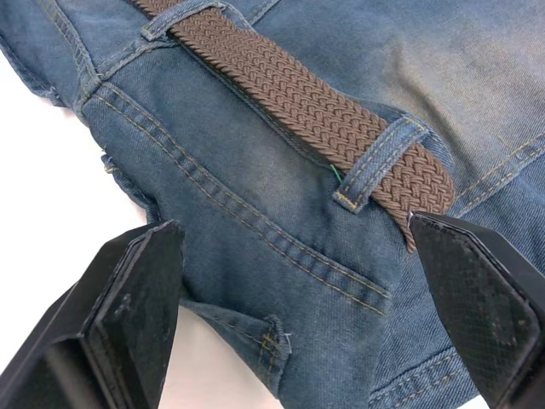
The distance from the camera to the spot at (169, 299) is 8.6 cm.
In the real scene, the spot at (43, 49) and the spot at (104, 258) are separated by 20.3 cm, point to point.
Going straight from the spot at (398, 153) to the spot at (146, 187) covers 12.2 cm.
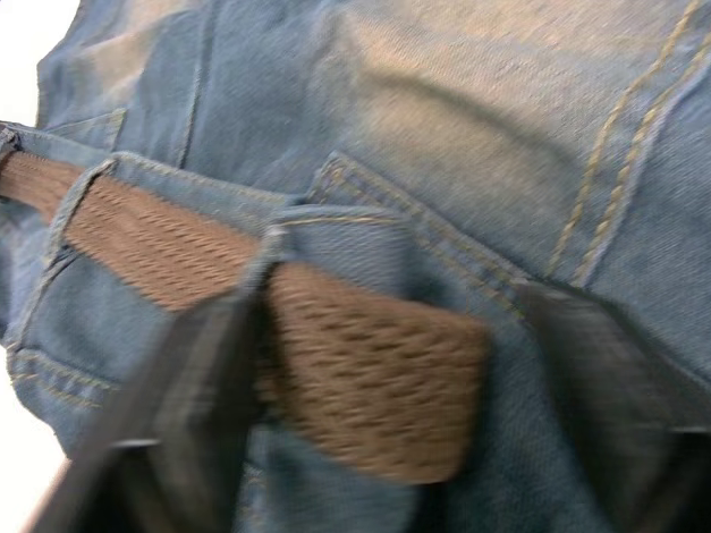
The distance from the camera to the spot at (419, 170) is 11.8 cm.
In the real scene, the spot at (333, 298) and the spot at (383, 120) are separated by 6.6 cm, point to point.
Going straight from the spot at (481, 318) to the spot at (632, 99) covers 5.6 cm.
